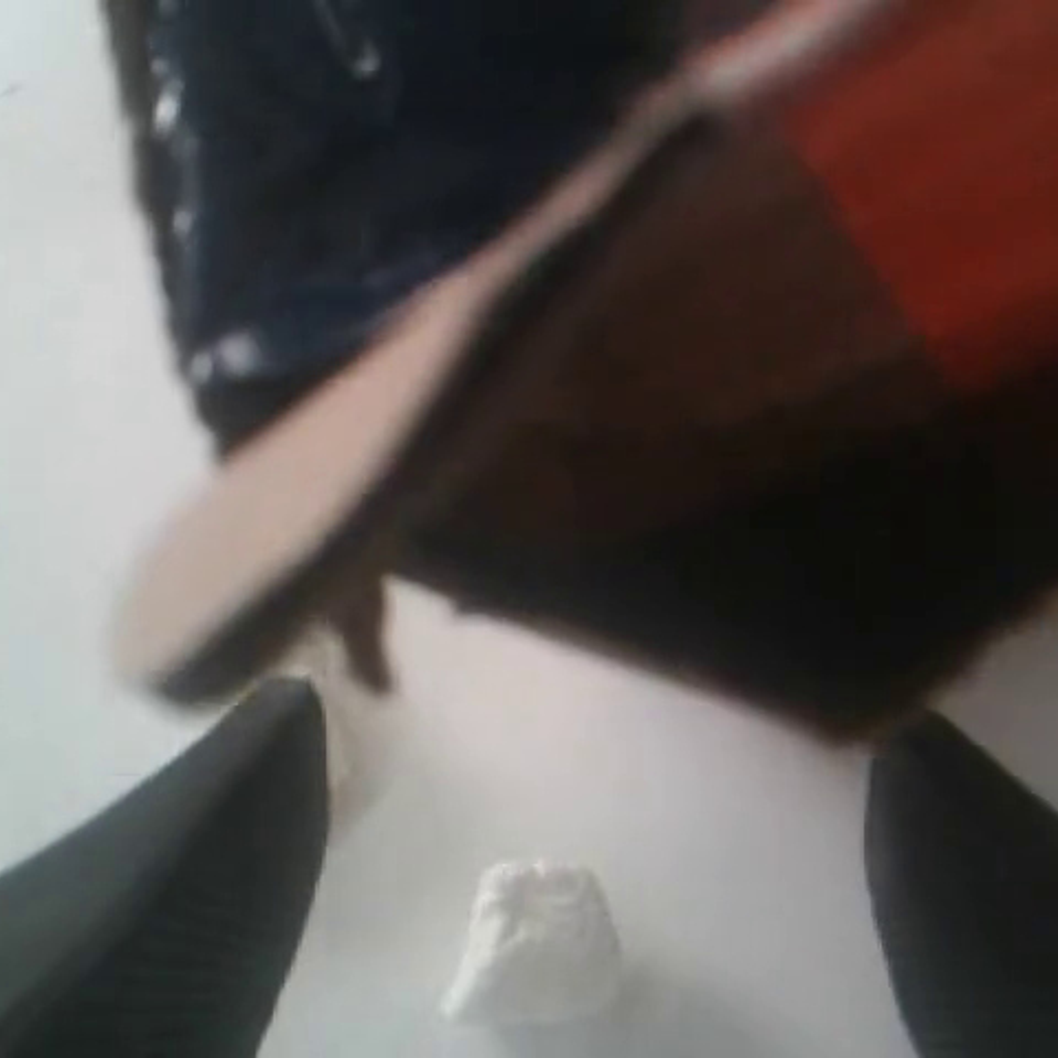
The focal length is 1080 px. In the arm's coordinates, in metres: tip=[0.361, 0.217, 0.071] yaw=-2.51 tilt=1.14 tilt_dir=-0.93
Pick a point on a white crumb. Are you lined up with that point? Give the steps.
White crumb: at (532, 946)
Going straight down, the gripper lands at: (595, 924)
Error right in the picture ~ -0.009 m
Error up in the picture ~ -0.004 m
Picture right, in the arm's axes = (cos(yaw), sin(yaw)) = (cos(-2.51), sin(-2.51)) = (-0.807, -0.590)
Picture up, in the arm's axes = (-sin(yaw), cos(yaw)) = (0.590, -0.807)
Move = error right * picture right + error up * picture up = -0.009 * (-0.807, -0.590) + (-0.004) * (0.590, -0.807) = (0.005, 0.009) m
New position = tip + move = (0.361, 0.217) + (0.005, 0.009) = (0.366, 0.226) m
Distance to move = sqrt(0.005**2 + 0.009**2) = 0.010 m
Lined up (within 0.02 m)? 0.010 < 0.02, so yes
